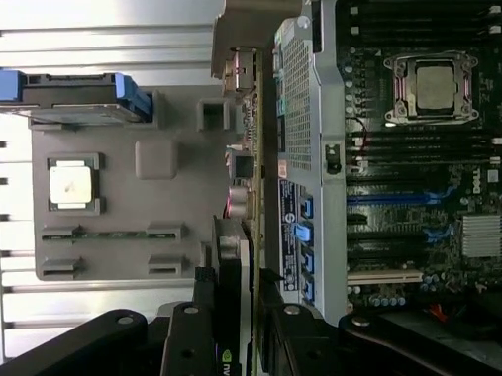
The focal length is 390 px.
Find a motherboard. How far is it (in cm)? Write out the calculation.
Location: (439, 76)
Edge pixels: (435, 5), (437, 299)
Apparent size = √((437 − 435)² + (299 − 5)²) = 294 px
Physical size ≈ 30.9 cm
Distance = focal length × physical size / apparent size = 390 × 30.9 / 294 = 41.0 cm
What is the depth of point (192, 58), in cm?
42.1
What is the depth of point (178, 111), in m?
0.42
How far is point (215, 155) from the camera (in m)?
0.42
